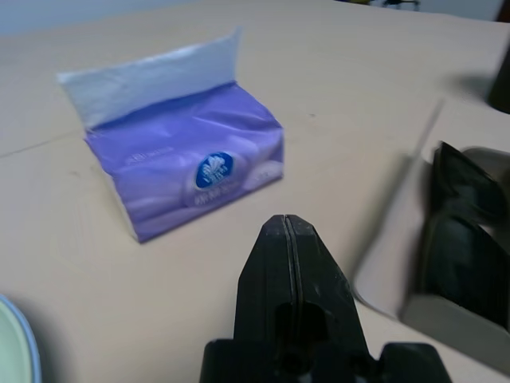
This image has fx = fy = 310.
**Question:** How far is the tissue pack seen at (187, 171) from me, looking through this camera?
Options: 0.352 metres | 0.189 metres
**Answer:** 0.189 metres

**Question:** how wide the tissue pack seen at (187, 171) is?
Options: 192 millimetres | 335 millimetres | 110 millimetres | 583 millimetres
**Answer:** 110 millimetres

